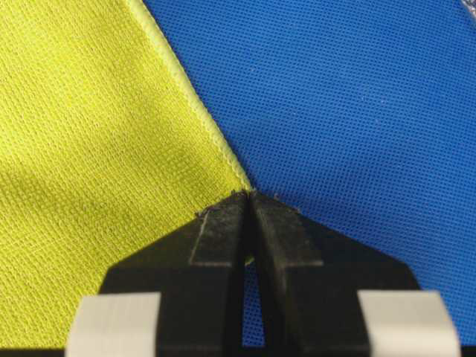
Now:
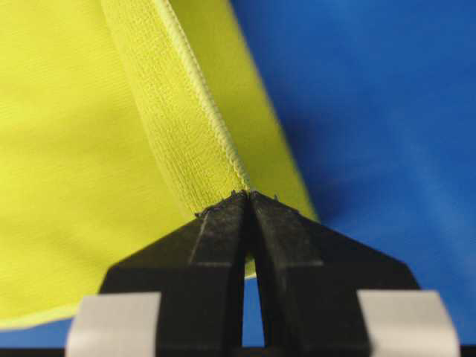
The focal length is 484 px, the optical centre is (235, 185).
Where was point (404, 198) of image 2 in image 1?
hidden
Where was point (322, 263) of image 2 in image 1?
on the gripper
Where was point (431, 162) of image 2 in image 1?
hidden
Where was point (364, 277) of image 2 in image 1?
on the gripper
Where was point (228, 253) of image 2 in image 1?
on the gripper
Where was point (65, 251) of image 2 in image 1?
out of view
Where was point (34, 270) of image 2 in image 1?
out of view
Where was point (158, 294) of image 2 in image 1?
on the gripper
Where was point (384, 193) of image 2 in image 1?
hidden
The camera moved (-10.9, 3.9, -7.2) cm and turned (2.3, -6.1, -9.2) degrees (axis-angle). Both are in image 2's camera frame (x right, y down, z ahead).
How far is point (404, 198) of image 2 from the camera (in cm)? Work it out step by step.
In image 1: hidden, so can't triangulate
Depth by eye ≈ 24.5 cm
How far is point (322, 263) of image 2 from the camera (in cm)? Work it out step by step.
In image 1: it moves with the camera, so can't triangulate
Depth by eye ≈ 9.0 cm
